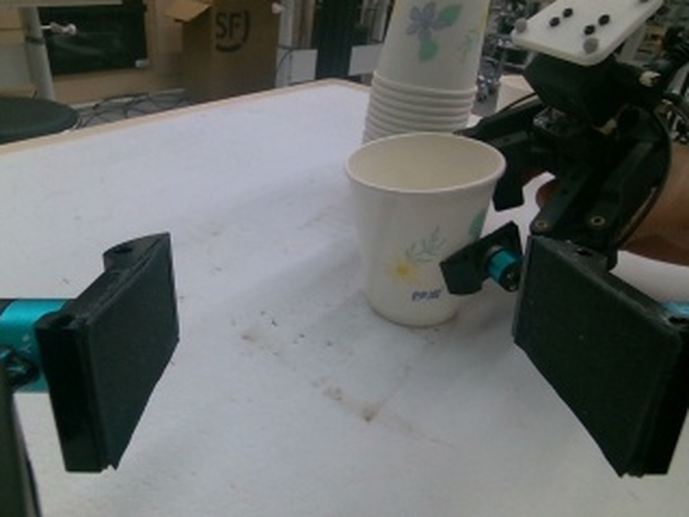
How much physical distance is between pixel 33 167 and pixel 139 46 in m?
2.699

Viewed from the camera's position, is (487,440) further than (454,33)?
No

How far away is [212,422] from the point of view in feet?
0.605

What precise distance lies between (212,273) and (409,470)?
151mm

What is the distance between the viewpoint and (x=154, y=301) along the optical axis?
0.296ft

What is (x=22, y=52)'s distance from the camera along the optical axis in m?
1.712

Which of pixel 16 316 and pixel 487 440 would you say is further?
pixel 487 440

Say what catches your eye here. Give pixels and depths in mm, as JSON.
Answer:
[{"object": "flowered paper cup", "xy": [426, 230], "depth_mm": 218}]

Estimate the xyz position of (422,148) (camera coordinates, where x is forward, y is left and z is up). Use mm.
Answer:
(261, -42, 60)

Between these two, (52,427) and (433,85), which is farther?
(433,85)

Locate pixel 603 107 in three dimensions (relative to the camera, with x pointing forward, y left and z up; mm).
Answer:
(231, -122, 72)

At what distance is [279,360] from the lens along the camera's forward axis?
0.716 feet

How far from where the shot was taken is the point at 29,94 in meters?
1.786

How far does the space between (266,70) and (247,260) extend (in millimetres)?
2660

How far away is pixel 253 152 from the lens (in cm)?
43.2

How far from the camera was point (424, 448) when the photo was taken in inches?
7.50

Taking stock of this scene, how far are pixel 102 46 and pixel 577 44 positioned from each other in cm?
285.3

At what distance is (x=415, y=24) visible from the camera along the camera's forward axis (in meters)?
0.294
